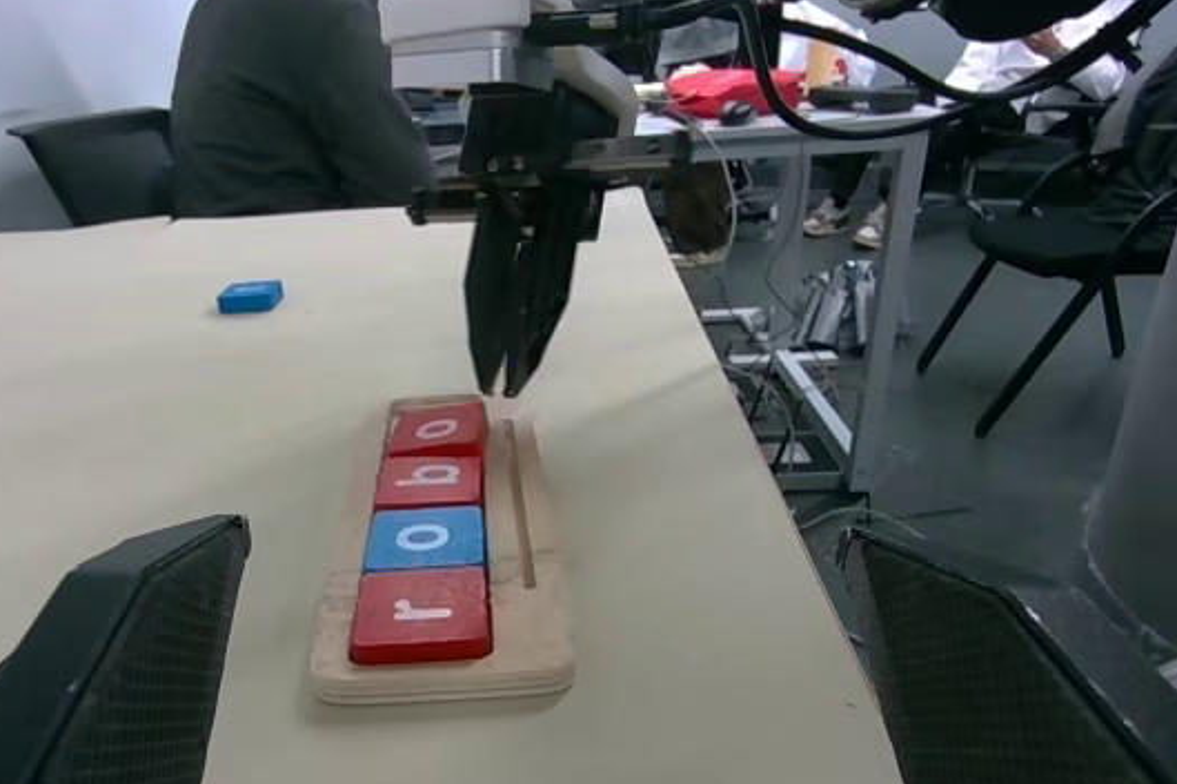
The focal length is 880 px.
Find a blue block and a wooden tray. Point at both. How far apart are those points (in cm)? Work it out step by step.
Blue block: at (434, 535), depth: about 22.4 cm
Wooden tray: at (530, 660), depth: about 18.7 cm
Gap across the image: about 3.4 cm
Depth gap = 22.4 - 18.7 = 3.7 cm
Straight-line distance = sqrt(gap across the image^2 + depth gap^2) = sqrt(3.4^2 + 3.7^2) = 5.0 cm
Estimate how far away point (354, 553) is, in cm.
22.6
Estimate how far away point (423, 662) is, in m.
0.189
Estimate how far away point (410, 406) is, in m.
0.312
